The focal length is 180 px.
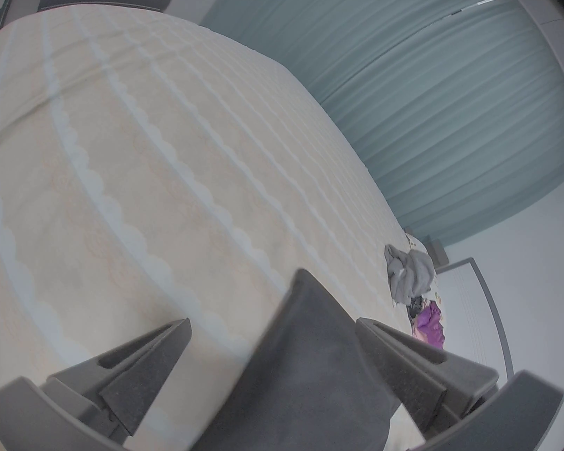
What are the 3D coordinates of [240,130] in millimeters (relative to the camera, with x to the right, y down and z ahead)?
(-62, -144, 253)

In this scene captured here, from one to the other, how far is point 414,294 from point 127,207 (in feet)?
1.934

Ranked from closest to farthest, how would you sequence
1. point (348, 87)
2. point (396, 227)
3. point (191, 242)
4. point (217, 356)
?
point (217, 356) < point (191, 242) < point (396, 227) < point (348, 87)

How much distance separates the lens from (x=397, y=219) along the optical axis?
1512 millimetres

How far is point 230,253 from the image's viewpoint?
0.512 feet

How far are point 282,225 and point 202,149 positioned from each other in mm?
130

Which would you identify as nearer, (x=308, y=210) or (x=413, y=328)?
(x=308, y=210)

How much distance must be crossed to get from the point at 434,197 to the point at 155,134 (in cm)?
182.0

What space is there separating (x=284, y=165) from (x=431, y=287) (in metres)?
1.012

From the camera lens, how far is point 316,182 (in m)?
0.360

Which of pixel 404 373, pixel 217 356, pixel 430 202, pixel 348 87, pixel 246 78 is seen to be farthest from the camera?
pixel 430 202

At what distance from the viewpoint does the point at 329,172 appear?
0.454 m

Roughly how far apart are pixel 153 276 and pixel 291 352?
0.127 metres

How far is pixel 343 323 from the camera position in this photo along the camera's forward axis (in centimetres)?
20.4

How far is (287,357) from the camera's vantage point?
0.430 feet

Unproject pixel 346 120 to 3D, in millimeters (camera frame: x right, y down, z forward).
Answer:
(516, -838, 1304)

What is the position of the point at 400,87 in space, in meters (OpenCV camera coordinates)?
(0.874, -1.022, 1.007)

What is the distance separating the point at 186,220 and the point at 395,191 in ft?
5.480

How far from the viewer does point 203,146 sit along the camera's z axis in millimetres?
188

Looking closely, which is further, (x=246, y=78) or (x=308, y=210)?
(x=246, y=78)

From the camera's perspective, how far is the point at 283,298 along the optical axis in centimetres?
17.5

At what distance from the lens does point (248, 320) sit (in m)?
0.138
